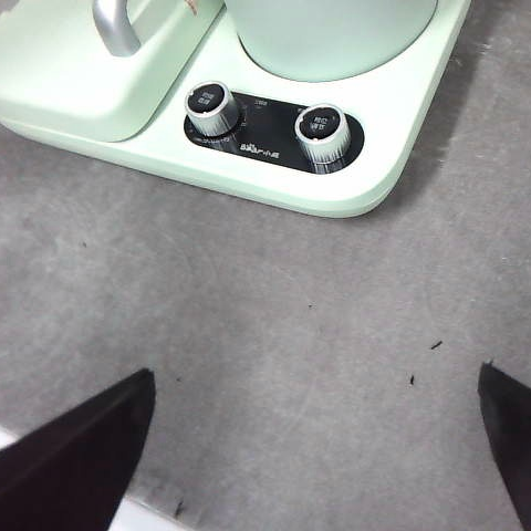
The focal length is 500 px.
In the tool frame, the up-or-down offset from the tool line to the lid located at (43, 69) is 2.9 inches up.
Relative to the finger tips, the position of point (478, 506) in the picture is lower.
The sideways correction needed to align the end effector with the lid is 8.0 inches to the left.
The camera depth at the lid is 14.6 inches.
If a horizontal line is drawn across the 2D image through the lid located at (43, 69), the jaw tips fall below it.
